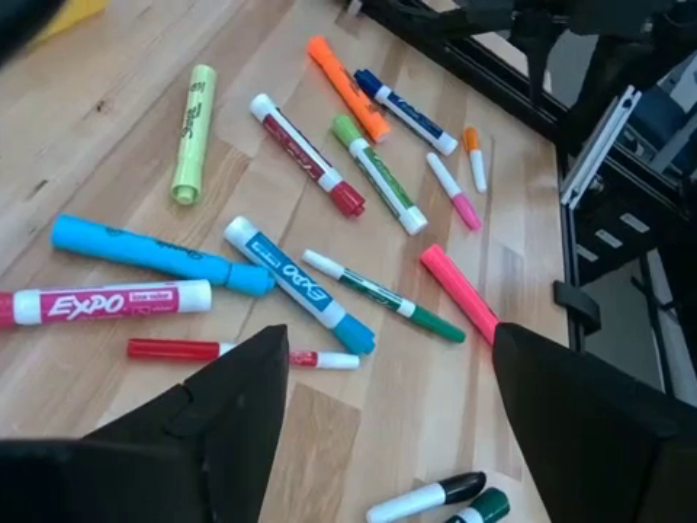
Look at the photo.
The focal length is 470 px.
In the wrist cam view, is the thin red marker @ column 183, row 350 up or down from where the gripper points, and by how much (meters)?

0.073 m down

Would you need to slide right to line up with the thin red marker @ column 183, row 350? Answer yes or no.

no

What is the distance between the camera and the thin red marker @ column 183, row 350 (meters)?

0.252 m

